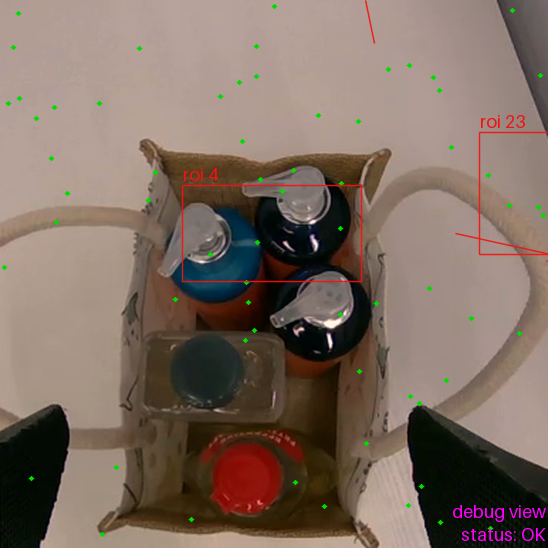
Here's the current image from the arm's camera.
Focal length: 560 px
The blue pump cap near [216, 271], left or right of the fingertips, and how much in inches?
left by 0.5 inches
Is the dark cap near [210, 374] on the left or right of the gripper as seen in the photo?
left
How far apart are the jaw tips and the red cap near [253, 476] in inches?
roughly 3.6 inches
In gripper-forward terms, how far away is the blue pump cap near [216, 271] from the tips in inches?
roughly 5.7 inches
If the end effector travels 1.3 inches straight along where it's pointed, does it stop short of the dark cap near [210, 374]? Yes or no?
yes
